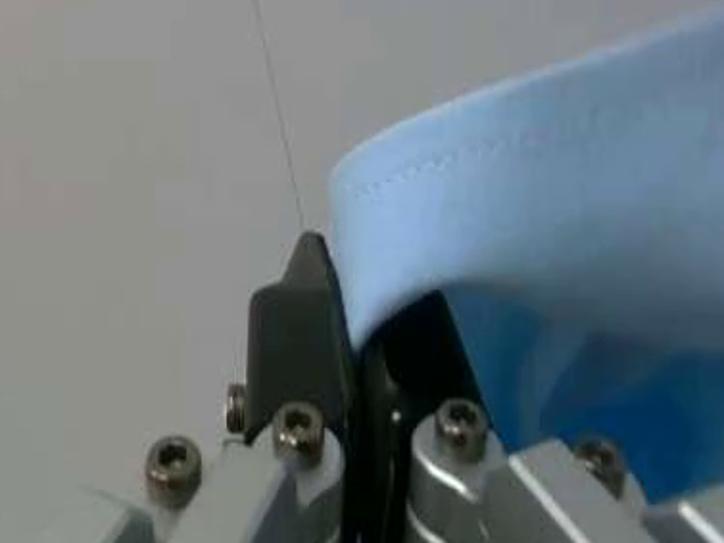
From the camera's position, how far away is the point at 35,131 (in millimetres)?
420

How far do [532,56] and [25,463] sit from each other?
454 mm

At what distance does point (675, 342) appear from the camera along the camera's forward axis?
0.470 feet

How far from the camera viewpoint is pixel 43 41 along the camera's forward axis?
40.6 centimetres

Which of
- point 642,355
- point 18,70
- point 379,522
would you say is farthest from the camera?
point 18,70

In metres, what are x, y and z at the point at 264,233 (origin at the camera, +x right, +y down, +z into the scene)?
(-0.074, -0.022, 0.464)

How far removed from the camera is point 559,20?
1.459 ft

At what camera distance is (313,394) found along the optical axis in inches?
4.20

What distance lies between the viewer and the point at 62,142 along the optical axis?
426 millimetres

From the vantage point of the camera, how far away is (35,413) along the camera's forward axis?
1.539 feet

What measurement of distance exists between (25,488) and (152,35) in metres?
0.297

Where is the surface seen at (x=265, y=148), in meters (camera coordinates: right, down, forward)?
(-0.070, -0.067, 0.447)

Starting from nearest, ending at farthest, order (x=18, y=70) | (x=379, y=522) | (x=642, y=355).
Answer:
(x=379, y=522)
(x=642, y=355)
(x=18, y=70)

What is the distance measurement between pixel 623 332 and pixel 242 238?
0.355 m

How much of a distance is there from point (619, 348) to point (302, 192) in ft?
1.096

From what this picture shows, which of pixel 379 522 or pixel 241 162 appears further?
pixel 241 162

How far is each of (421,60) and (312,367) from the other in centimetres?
35.8

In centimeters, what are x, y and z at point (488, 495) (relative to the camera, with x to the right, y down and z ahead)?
(1.8, 2.4, 9.2)

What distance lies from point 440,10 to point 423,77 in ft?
0.115

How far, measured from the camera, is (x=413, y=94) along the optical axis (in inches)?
17.67

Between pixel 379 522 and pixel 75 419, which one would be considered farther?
pixel 75 419

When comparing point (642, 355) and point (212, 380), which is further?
point (212, 380)

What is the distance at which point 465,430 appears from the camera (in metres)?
0.099
